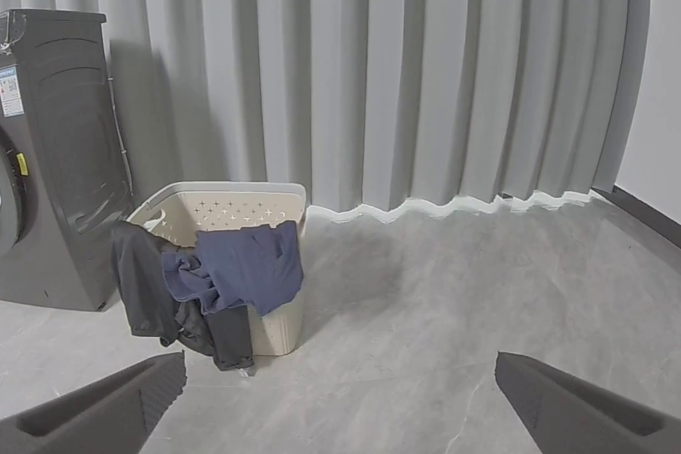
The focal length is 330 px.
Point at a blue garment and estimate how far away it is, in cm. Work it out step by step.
Pixel: (249, 266)
Edges: (228, 231), (236, 306)
Size in the image = sqrt((236 - 228)^2 + (306 - 231)^2) = 75 px
Physical size ≈ 13.2 cm
Depth = focal length * physical size / size in the image = 330 * 13.2 / 75 = 58.1 cm
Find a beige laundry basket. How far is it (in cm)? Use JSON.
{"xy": [175, 211], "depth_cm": 83.6}
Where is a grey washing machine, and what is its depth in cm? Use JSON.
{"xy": [29, 108], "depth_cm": 60.0}
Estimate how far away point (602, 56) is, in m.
1.193
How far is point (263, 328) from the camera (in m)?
0.697
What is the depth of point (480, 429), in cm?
55.4
